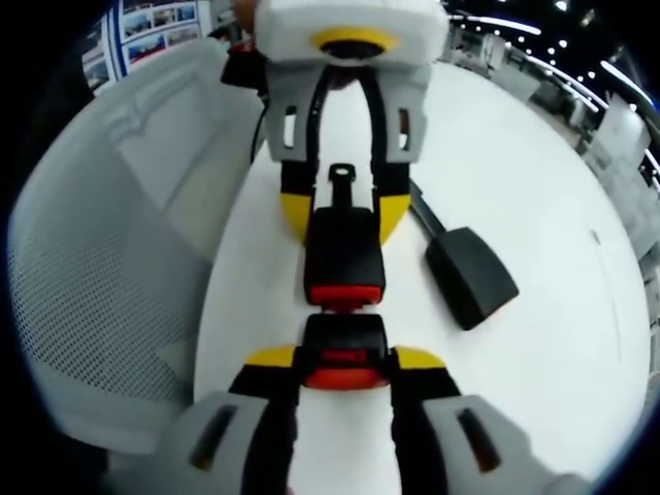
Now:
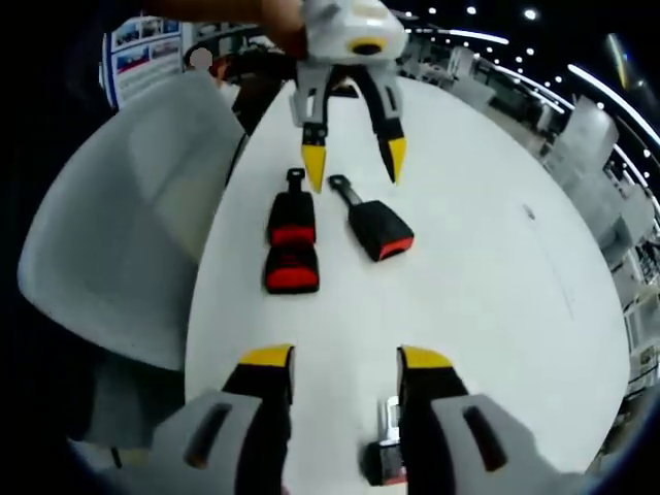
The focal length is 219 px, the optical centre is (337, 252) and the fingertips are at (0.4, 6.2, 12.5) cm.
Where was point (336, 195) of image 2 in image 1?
[409, 216]
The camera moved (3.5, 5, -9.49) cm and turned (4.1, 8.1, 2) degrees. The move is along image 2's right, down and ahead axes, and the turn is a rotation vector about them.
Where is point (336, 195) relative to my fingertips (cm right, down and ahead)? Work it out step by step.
Match in image 1: (409, 216)
Lens distortion: small
Corrected for the turn = (409, 216) rotated by (-4.1, -8.1, -2) degrees = (375, 231)
Shift in x = 375 - 336 = 39 px
Pixels from centre = 375 - 337 = 38 px
Depth = (focal length × move right - pixels from centre × move ahead) / shift = (219 × 3.5 - 38 × (-9.49)) / 39 = (766.5 - (-360.62)) / 39 = 1127.12 / 39 = 28.9 cm
Right of the camera ≈ -0.1 cm
Down from the camera ≈ -7.8 cm
Offset = (right, down, depth) - fingertips = (-0.1, -7.8, 28.9) - (0.4, 6.2, 12.5) = (-0.5, -14.0, 16.4) cm
Between the fingers? no
